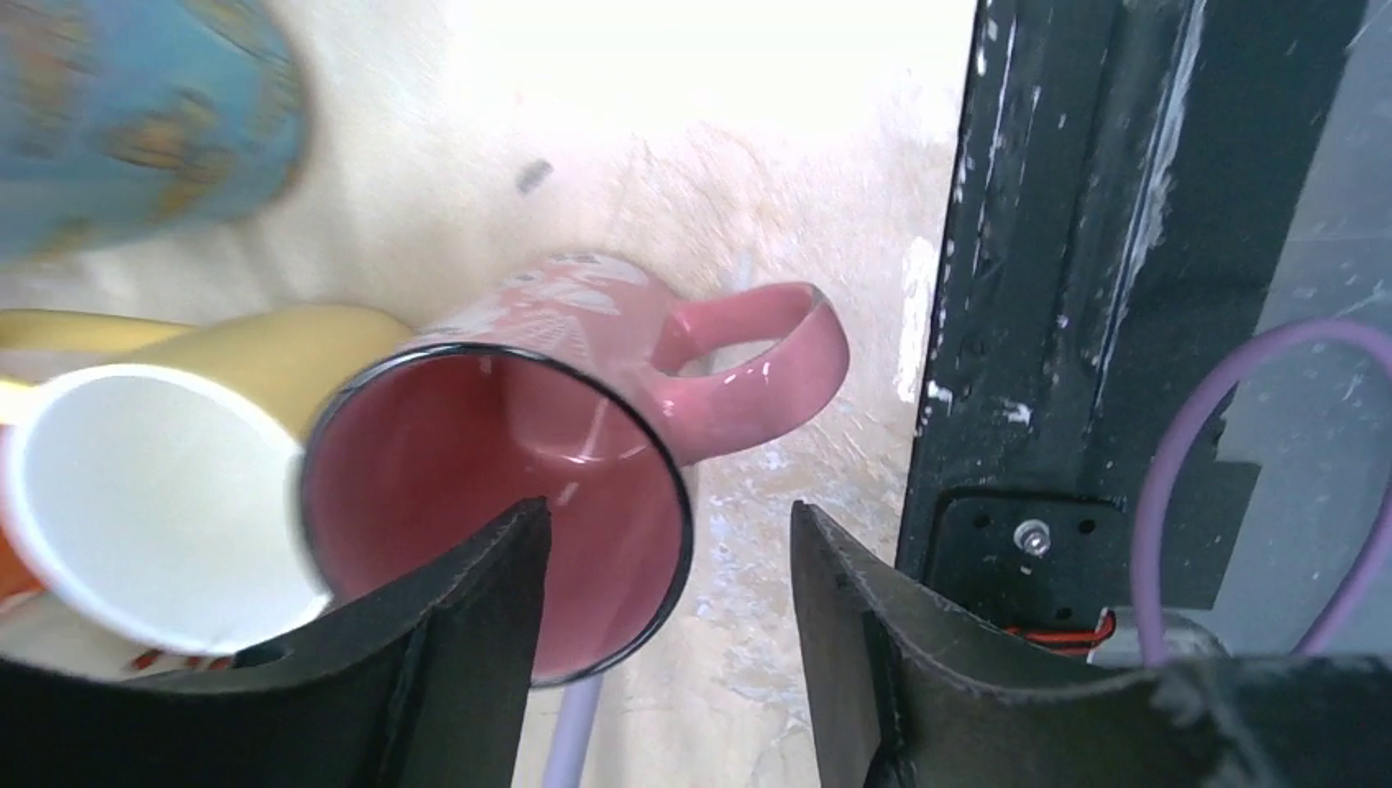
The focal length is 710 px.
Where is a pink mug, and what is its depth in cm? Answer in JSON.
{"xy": [534, 401], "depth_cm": 25.9}
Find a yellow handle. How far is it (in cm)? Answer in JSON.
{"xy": [36, 329], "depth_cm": 18.6}
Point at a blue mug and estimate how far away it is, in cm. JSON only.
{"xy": [151, 91], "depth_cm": 16.5}
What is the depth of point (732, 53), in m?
0.222
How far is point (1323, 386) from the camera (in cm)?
24.7
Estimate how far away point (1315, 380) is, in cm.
24.7
